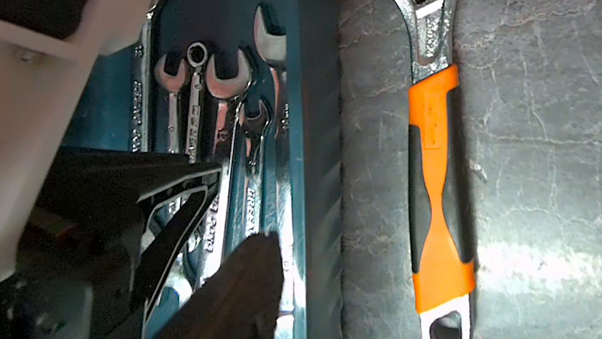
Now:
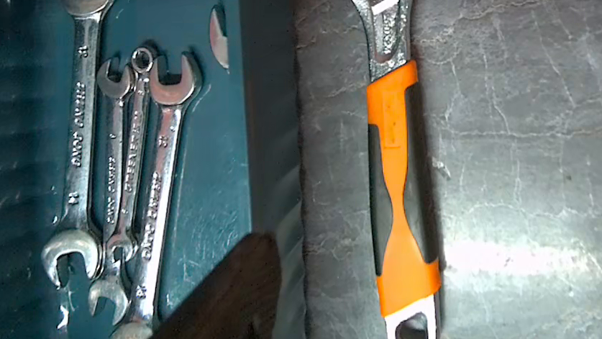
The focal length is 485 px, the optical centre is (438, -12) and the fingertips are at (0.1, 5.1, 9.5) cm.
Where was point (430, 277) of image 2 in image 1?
[466, 277]
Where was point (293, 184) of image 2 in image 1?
[335, 181]
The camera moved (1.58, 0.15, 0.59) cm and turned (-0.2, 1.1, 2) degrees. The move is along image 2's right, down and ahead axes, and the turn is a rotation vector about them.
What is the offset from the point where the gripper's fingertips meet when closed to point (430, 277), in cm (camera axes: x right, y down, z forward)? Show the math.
In image 1: (466, 277)
Lens distortion: small
Corrected for the turn = (466, 277) rotated by (0.2, -1.1, -2) degrees = (467, 273)
Disparity in x = 467 - 430 = 37 px
Pixels from centre = 467 - 438 = 29 px
Depth = (focal length * move right - pixels from centre * move ahead) / disparity = (485 * 1.58 - 29 * 0.59) / 37 = (766.3 - 17.11) / 37 = 749.19 / 37 = 20.2 cm
Right of the camera ≈ -0.4 cm
Down from the camera ≈ 11.2 cm
From the fingertips = (right, down, depth) - fingertips = (-0.4, 11.2, 20.2) - (0.1, 5.1, 9.5) = (-0.5, 6.1, 10.7) cm
Between the fingers? no
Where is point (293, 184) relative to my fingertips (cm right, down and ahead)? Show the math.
In image 1: (335, 181)
Lens distortion: small
Corrected for the turn = (335, 181) rotated by (0.2, -1.1, -2) degrees = (332, 183)
Disparity in x = 332 - 293 = 39 px
Pixels from centre = 332 - 438 = -106 px
Depth = (focal length * move right - pixels from centre * move ahead) / disparity = (485 * 1.58 - (-106) * 0.59) / 39 = (766.3 - (-62.54)) / 39 = 828.84 / 39 = 21.3 cm
Right of the camera ≈ -6.4 cm
Down from the camera ≈ 8.0 cm
From the fingertips = (right, down, depth) - fingertips = (-6.4, 8.0, 21.3) - (0.1, 5.1, 9.5) = (-6.5, 2.9, 11.8) cm
Between the fingers? no
